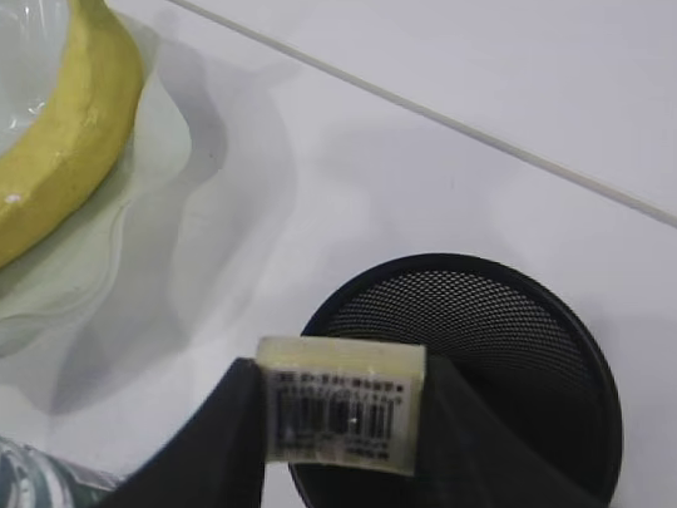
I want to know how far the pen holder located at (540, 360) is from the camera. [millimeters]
187 mm or so.

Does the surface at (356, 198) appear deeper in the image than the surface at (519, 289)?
yes

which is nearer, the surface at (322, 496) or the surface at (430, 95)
The surface at (322, 496) is the nearer one.

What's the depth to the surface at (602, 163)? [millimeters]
The camera is 299 mm from the surface at (602, 163).

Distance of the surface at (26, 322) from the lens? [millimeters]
The camera is 252 mm from the surface at (26, 322).

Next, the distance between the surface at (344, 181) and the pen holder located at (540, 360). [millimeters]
About 157 mm, straight-line.

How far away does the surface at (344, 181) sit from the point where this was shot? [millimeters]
Estimated at 315 mm.

